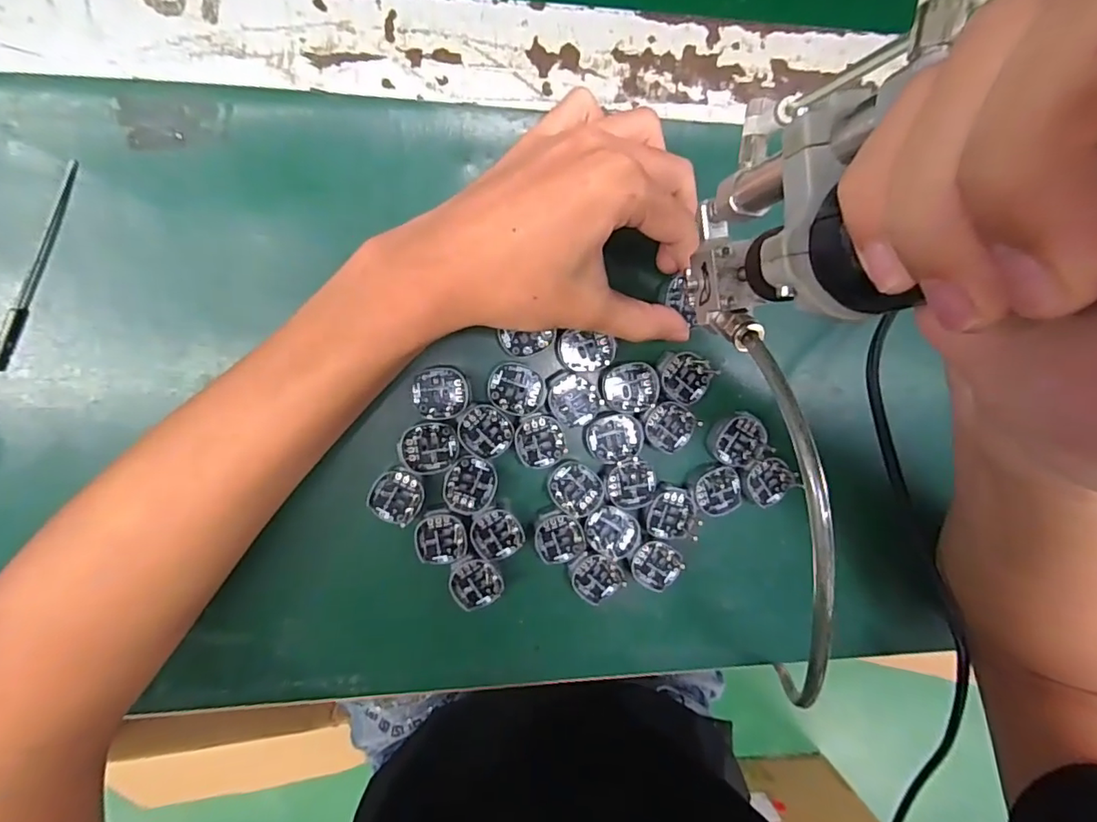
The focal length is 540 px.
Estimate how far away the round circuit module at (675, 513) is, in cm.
29.0
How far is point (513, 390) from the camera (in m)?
0.264
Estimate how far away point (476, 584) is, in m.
0.274
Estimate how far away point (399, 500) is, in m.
0.264
